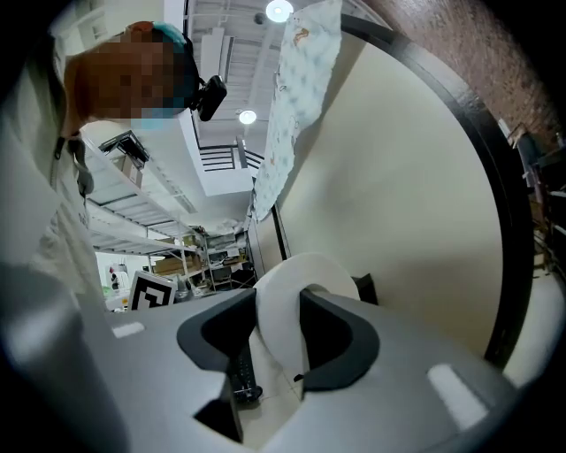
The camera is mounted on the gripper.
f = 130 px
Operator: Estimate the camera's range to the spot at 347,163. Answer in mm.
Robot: Its depth is about 241 mm.
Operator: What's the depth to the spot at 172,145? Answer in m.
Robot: Roughly 1.164 m.
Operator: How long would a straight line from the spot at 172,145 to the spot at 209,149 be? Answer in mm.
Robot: It comes to 1991 mm.
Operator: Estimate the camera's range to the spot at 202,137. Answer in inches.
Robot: It's 144.2 in away.
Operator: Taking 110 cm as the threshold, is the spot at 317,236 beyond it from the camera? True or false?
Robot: false
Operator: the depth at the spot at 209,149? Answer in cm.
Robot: It's 285.0 cm away.
